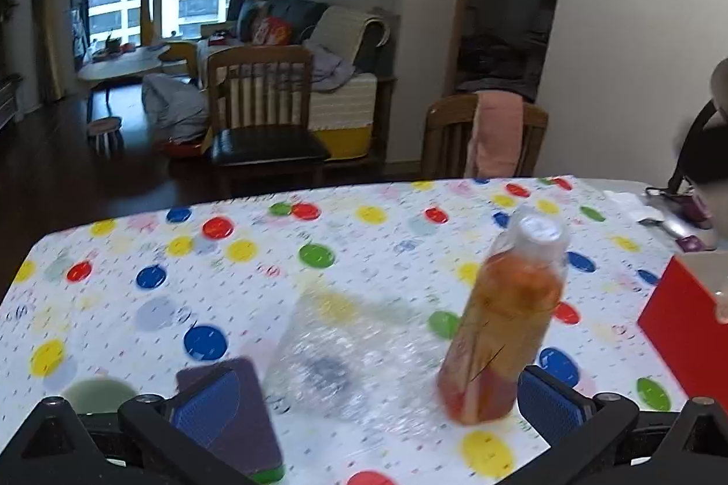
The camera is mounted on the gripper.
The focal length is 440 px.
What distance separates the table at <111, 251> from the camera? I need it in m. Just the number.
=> 0.482
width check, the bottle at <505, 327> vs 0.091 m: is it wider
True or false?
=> False.
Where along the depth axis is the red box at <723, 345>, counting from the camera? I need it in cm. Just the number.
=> 33.9
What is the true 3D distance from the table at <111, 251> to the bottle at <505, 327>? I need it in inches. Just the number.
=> 18.7
